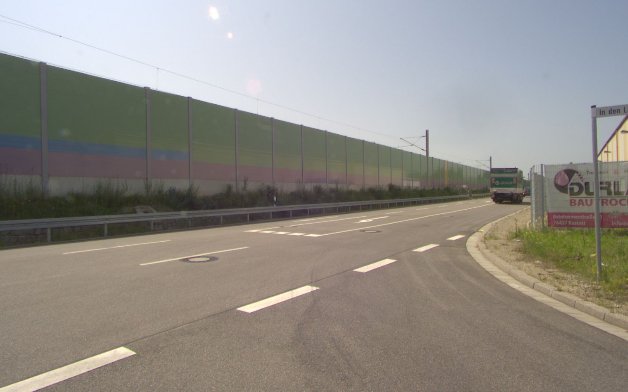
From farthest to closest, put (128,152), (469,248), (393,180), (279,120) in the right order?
1. (393,180)
2. (279,120)
3. (128,152)
4. (469,248)

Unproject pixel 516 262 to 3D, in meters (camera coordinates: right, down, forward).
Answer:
(4.15, 1.31, 8.04)

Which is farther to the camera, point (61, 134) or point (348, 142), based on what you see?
point (348, 142)

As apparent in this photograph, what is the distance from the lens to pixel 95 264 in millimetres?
7666

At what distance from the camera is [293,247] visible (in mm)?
10123

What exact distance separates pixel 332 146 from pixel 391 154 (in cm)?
1402

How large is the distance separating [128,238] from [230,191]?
437 inches

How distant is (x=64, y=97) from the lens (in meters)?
16.3

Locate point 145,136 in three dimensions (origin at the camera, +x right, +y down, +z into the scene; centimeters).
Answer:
(-872, -299, 1950)

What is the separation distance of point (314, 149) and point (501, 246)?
23650 millimetres

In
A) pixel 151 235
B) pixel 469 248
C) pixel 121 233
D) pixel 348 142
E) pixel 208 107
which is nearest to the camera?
pixel 469 248

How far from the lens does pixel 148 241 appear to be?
11.5 meters

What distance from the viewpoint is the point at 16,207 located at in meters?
14.2

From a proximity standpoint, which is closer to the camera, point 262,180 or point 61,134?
point 61,134

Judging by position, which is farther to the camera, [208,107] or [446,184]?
[446,184]

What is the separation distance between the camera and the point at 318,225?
57.0 ft

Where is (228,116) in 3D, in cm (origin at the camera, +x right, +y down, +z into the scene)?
(-552, -495, 2444)

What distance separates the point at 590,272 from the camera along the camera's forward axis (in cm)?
672

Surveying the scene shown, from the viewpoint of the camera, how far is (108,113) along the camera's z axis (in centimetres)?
1790

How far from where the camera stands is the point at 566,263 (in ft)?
24.7

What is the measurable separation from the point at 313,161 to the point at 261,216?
10496 millimetres

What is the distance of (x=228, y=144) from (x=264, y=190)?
4274 mm

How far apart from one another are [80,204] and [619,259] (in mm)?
18006
